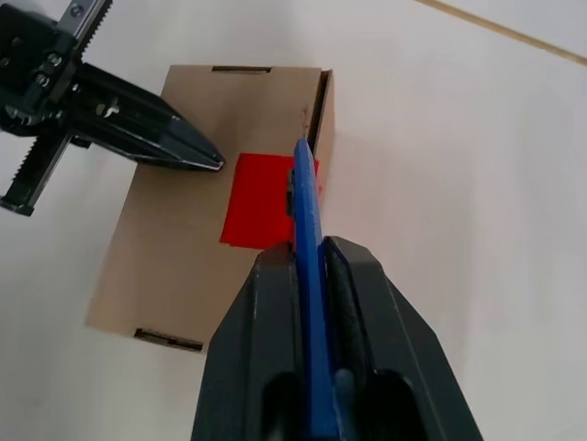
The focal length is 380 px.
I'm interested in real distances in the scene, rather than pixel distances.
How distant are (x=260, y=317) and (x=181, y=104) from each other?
158 millimetres

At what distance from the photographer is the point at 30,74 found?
15.0cm

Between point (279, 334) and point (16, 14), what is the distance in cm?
17.4

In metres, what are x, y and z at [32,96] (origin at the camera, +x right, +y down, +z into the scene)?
(-0.104, -0.049, 0.150)

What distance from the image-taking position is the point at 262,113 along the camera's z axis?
18.3 centimetres

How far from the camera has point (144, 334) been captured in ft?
0.533

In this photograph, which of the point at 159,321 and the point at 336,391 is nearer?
the point at 336,391

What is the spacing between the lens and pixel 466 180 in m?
0.224

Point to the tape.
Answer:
(260, 213)

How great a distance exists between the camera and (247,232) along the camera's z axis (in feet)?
0.544

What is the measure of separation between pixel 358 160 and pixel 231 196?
100mm

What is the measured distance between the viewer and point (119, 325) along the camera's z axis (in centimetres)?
16.5

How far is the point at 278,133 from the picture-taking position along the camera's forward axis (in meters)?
0.178

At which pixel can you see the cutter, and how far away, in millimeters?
(306, 205), 95 millimeters

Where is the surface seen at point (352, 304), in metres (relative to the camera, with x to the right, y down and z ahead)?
(0.010, 0.015, 0.067)

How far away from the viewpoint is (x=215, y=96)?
0.629 feet

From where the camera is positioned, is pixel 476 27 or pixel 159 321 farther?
pixel 476 27
